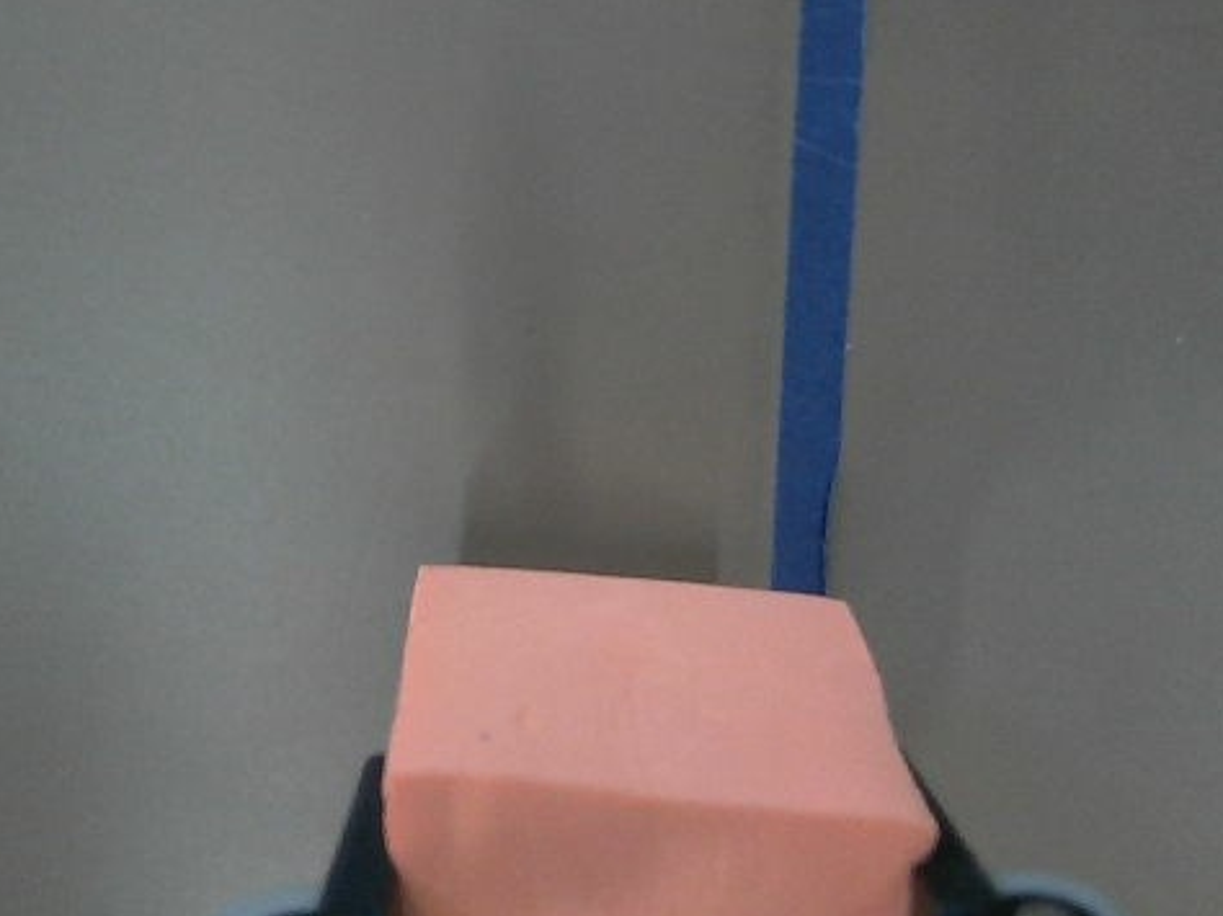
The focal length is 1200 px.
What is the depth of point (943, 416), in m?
0.188
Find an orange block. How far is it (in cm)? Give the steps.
Location: (654, 798)
Endpoints: (385, 783), (912, 783)
Apparent size = 912 − 385 = 527 px
Real size ≈ 5.9 cm
Distance = focal length × real size ÷ apparent size = 1200 × 5.9 ÷ 527 = 13.4 cm
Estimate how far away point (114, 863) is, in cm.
19.9
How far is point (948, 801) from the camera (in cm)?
19.7
